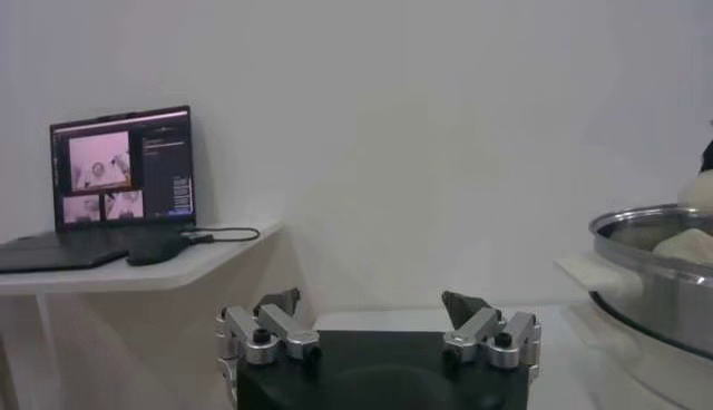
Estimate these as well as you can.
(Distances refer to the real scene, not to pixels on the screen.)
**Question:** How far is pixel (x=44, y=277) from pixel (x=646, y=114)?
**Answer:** 99.2 cm

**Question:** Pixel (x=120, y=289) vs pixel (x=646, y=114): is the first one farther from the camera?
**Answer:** no

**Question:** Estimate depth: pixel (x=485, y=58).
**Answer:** 67.6 cm

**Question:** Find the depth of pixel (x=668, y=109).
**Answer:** 64.1 cm

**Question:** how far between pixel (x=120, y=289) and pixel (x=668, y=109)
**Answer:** 90.9 cm

